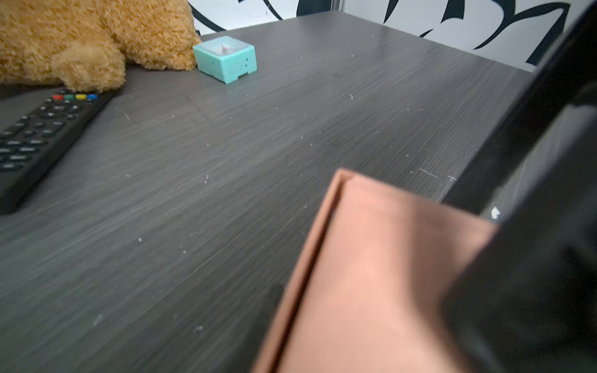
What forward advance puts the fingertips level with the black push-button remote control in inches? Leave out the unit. 5.1
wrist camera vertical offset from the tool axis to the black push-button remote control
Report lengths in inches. up 1.9
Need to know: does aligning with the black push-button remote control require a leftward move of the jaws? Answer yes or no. Yes
